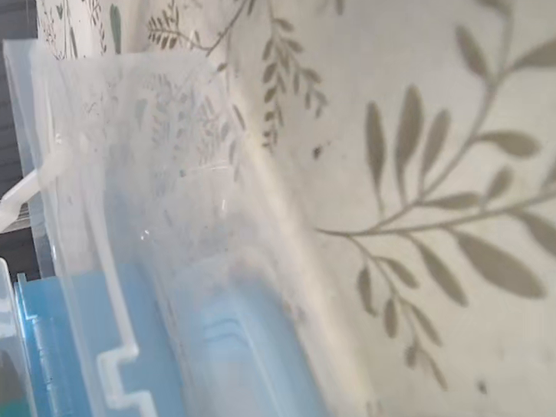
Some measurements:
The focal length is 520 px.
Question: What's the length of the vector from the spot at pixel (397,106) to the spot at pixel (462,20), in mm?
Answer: 17 mm

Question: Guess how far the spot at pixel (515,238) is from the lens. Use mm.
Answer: 85 mm

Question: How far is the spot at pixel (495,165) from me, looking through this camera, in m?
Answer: 0.085 m

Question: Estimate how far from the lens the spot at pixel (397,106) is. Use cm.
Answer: 9.8 cm

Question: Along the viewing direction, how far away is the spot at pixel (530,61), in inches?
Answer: 3.1 in

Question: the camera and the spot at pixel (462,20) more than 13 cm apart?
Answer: No

